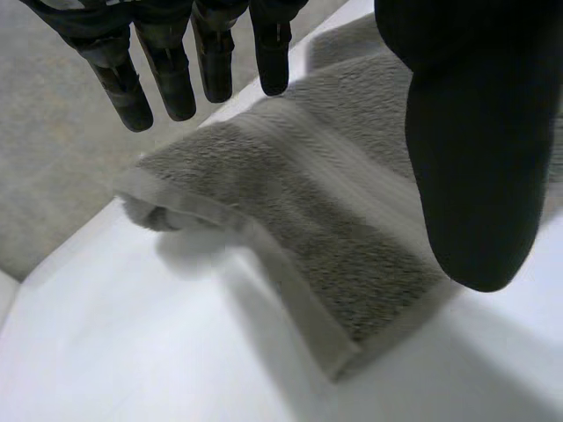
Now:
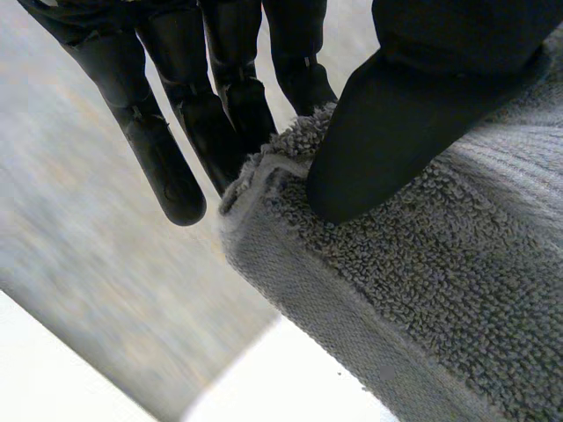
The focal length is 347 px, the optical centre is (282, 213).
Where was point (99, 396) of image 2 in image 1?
out of view
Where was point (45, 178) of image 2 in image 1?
out of view
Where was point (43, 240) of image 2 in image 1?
out of view
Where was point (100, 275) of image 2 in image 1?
out of view
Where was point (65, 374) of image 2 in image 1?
out of view
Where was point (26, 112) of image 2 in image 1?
out of view
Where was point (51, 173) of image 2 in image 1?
out of view
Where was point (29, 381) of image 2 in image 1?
out of view
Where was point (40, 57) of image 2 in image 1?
out of view
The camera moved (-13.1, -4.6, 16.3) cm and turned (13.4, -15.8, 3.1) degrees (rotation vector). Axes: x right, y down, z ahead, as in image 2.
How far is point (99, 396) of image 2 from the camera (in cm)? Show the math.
In image 1: out of view, so can't triangulate
Estimated depth: about 47.8 cm
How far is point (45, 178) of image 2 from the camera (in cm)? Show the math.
In image 1: out of view, so can't triangulate
Estimated depth: about 50.1 cm
